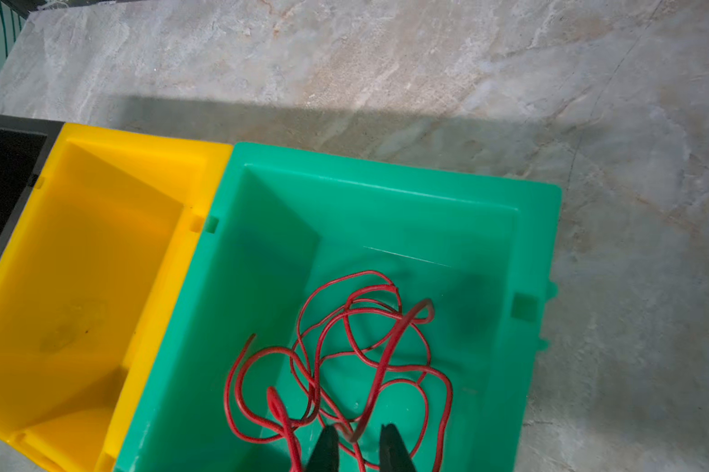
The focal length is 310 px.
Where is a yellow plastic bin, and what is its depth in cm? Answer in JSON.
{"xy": [57, 349], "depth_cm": 17.4}
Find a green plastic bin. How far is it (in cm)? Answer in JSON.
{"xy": [313, 217], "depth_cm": 15.4}
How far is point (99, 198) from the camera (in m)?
0.179
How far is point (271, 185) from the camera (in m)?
0.130
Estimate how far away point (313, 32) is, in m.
0.239
